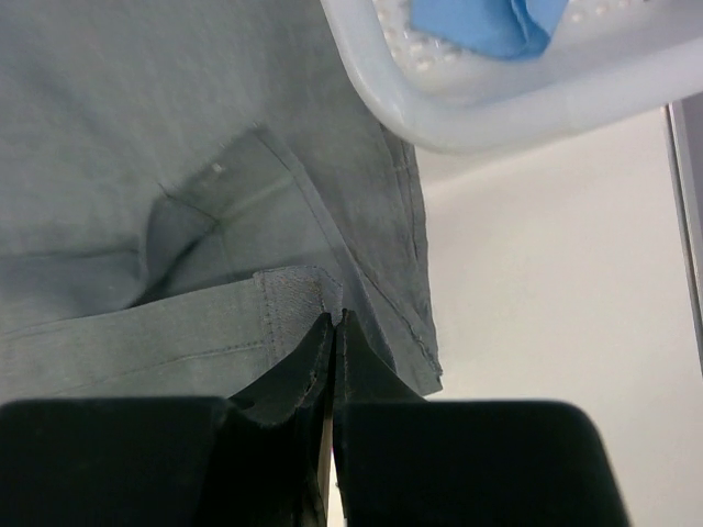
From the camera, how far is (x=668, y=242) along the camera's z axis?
28.0 cm

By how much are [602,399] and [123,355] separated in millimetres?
284

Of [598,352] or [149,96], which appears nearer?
[149,96]

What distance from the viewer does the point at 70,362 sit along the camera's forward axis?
0.658ft

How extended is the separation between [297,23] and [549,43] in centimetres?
12.9

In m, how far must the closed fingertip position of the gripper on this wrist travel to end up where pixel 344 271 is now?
0.070

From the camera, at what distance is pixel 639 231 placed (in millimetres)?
274

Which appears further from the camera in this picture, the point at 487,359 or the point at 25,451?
the point at 487,359

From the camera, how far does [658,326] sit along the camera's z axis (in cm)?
28.5

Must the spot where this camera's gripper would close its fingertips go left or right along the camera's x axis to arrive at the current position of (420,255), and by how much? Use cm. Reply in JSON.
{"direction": "right", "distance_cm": 4.2}

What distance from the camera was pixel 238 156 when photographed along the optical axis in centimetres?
20.9

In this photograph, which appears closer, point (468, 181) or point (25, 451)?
point (25, 451)

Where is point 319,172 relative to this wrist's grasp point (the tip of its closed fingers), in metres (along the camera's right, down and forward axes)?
(-0.012, -0.067, 0.071)

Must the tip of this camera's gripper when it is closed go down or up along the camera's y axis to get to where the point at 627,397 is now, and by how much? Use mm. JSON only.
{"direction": "down", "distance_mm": 68}

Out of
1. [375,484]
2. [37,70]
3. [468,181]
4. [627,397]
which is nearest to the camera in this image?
[375,484]

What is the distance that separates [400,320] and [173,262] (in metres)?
0.121

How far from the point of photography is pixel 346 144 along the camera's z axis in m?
0.222

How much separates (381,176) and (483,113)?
0.103 m

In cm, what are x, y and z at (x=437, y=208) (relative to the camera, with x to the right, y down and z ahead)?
(4.6, -3.2, 24.1)

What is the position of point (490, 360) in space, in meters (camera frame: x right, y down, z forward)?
(0.081, 0.056, 0.258)

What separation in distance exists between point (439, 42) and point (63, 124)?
0.185 metres

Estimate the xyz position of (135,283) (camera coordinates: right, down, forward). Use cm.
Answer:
(-10.4, 0.8, 20.6)

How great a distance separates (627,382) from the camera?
284 mm

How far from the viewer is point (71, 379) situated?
0.658 ft

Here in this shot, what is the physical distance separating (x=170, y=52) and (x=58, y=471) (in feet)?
0.705

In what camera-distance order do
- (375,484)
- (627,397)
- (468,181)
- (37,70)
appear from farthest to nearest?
(627,397) > (468,181) > (37,70) > (375,484)

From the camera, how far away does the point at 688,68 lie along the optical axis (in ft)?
0.479
